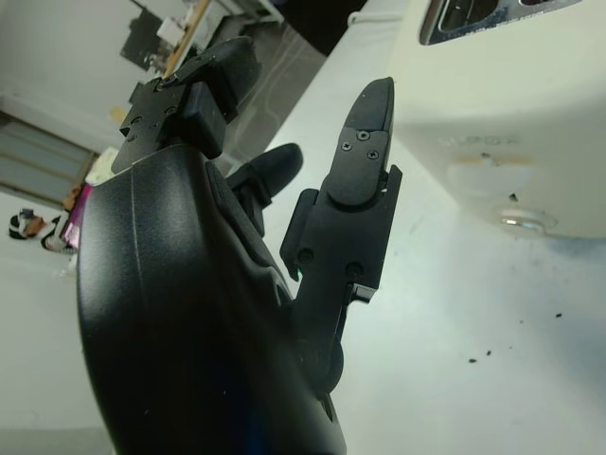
### How far does the camera sit from the point at (46, 136) (cm)? Roughly is fine.
319 cm.

### The point at (454, 133) is how far from the camera (cm)? Roughly is fine.
14 cm.

### Do you think the point at (13, 95) or the point at (508, 330) is closer to the camera?
The point at (508, 330).

### Which one is closer up, the point at (34, 157) or the point at (503, 217)?
The point at (503, 217).

